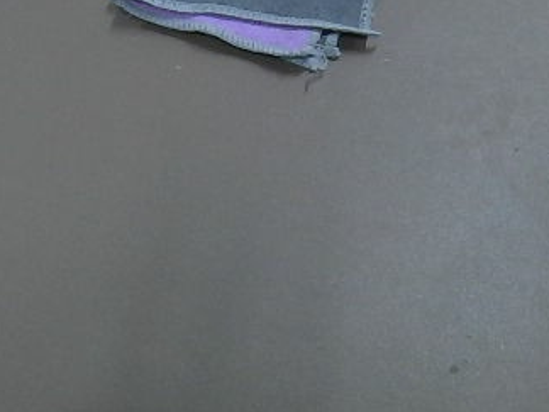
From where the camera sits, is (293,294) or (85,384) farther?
(293,294)

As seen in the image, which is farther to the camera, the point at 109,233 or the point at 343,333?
the point at 109,233

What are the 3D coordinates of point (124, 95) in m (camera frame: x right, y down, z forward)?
(-0.074, -0.054, 0.394)

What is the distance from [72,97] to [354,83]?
14.1cm

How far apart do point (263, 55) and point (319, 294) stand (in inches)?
5.44

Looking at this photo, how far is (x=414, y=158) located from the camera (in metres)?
0.37

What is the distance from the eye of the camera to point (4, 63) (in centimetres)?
40.5

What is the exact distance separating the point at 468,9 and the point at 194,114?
0.16 metres

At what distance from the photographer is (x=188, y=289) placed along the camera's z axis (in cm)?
33.6

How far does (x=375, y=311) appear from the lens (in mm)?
331

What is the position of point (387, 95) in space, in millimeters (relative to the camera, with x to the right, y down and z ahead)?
(56, -54, 395)

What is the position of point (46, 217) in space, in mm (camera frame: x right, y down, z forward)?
(-103, 5, 355)

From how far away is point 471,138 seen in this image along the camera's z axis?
0.38 meters

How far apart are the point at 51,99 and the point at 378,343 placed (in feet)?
0.66

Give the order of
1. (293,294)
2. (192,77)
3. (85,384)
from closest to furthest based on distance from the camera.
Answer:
(85,384), (293,294), (192,77)

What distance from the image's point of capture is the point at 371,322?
1.076ft

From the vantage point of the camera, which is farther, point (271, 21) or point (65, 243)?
point (271, 21)

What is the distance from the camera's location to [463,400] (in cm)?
30.9

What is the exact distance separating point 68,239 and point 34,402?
0.08 m

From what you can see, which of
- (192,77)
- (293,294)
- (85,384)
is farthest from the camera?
(192,77)

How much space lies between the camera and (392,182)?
14.44 inches

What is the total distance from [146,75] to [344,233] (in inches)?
5.23

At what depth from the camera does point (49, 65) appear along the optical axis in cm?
40.5
